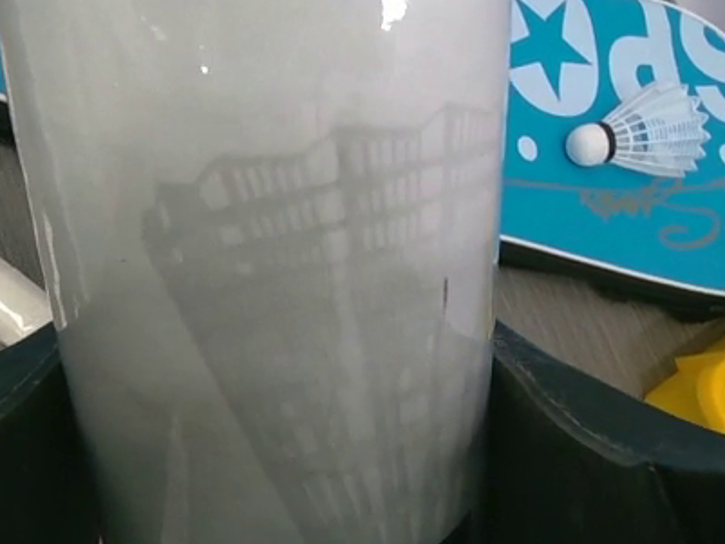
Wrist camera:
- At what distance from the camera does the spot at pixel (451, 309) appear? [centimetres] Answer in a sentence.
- The depth is 8.6 cm.
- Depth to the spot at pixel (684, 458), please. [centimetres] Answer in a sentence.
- The depth is 7.1 cm.
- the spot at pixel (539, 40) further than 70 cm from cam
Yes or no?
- no
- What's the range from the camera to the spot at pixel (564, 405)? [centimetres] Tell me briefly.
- Estimated at 9.2 cm.
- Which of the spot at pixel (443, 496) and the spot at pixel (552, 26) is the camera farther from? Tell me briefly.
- the spot at pixel (552, 26)
